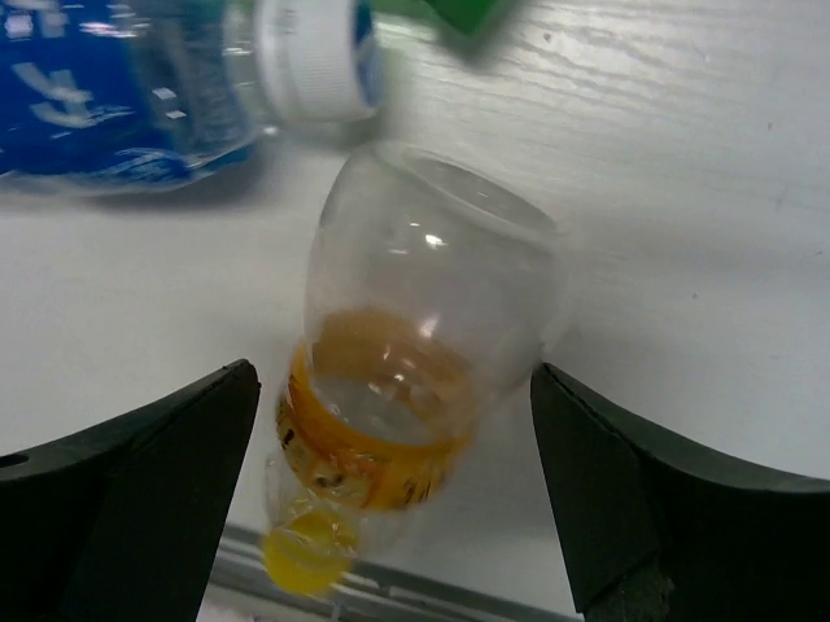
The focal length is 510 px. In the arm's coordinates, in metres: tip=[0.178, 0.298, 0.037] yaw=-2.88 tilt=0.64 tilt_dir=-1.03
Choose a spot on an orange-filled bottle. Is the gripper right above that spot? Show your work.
Orange-filled bottle: pixel (438, 288)
Spot straight below the gripper: (410, 350)
Gap right in the picture: about 0.011 m
Gap up in the picture: about 0.025 m
Picture right, in the arm's axes = (cos(yaw), sin(yaw)) = (cos(-2.88), sin(-2.88)) = (-0.966, -0.259)
Picture up, in the arm's axes = (-sin(yaw), cos(yaw)) = (0.259, -0.966)
Move = gap right * picture right + gap up * picture up = 0.011 * (-0.966, -0.259) + 0.025 * (0.259, -0.966) = (-0.004, -0.027) m
Target = tip + move = (0.178, 0.298) + (-0.004, -0.027) = (0.174, 0.271) m
Length of the move = sqrt((-0.004)^2 + (-0.027)^2) = 0.027 m
Lined up (within 0.02 m)? 0.027 >= 0.02, so no
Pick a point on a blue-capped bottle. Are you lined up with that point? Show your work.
Blue-capped bottle: pixel (134, 96)
Spot straight below the gripper: (410, 350)
Gap right in the picture: about -0.049 m
Gap up in the picture: about 0.073 m
Picture right, in the arm's axes = (cos(yaw), sin(yaw)) = (cos(-2.88), sin(-2.88)) = (-0.966, -0.259)
Picture up, in the arm's axes = (-sin(yaw), cos(yaw)) = (0.259, -0.966)
Move = gap right * picture right + gap up * picture up = -0.049 * (-0.966, -0.259) + 0.073 * (0.259, -0.966) = (0.066, -0.058) m
Target = tip + move = (0.178, 0.298) + (0.066, -0.058) = (0.244, 0.240) m
Length of the move = sqrt(0.066^2 + (-0.058)^2) = 0.088 m
Lined up (within 0.02 m)? 0.088 >= 0.02, so no
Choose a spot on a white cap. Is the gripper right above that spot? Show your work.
White cap: pixel (318, 64)
Spot straight below the gripper: (410, 350)
Gap right in the picture: about -0.013 m
Gap up in the picture: about 0.080 m
Picture right, in the arm's axes = (cos(yaw), sin(yaw)) = (cos(-2.88), sin(-2.88)) = (-0.966, -0.259)
Picture up, in the arm's axes = (-sin(yaw), cos(yaw)) = (0.259, -0.966)
Move = gap right * picture right + gap up * picture up = -0.013 * (-0.966, -0.259) + 0.080 * (0.259, -0.966) = (0.033, -0.074) m
Target = tip + move = (0.178, 0.298) + (0.033, -0.074) = (0.211, 0.224) m
Length of the move = sqrt(0.033^2 + (-0.074)^2) = 0.081 m
Lined up (within 0.02 m)? 0.081 >= 0.02, so no
